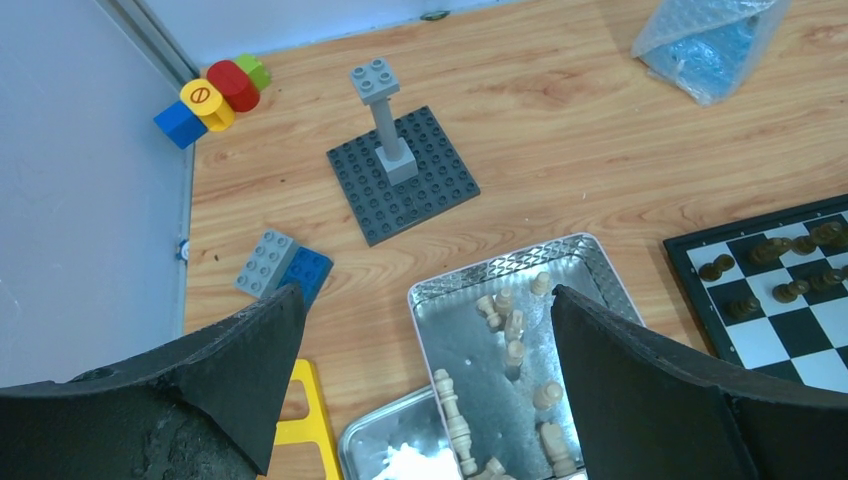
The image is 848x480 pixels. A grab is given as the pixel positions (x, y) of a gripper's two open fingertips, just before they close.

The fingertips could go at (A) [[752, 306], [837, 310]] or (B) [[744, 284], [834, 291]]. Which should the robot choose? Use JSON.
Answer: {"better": "B", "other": "slips"}

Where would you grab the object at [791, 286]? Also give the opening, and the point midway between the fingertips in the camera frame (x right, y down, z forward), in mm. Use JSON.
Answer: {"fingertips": [[782, 272], [796, 312]], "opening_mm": 35, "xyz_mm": [299, 40, 358]}

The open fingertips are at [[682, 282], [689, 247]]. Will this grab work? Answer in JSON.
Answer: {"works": false, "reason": "slips"}

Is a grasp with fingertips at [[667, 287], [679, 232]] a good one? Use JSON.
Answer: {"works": false, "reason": "misses"}

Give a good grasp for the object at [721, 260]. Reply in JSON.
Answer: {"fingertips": [[707, 289], [714, 254]]}

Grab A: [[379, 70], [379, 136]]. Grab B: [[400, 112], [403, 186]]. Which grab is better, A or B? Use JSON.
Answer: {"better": "A", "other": "finger_hits_object"}

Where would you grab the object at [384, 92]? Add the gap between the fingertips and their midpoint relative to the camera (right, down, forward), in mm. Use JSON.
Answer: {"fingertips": [[351, 114], [408, 87]], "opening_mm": 54, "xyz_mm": [-44, -121, 365]}

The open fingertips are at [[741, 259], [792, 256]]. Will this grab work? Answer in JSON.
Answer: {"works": true}

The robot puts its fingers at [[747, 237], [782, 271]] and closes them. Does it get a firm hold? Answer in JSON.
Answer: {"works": true}

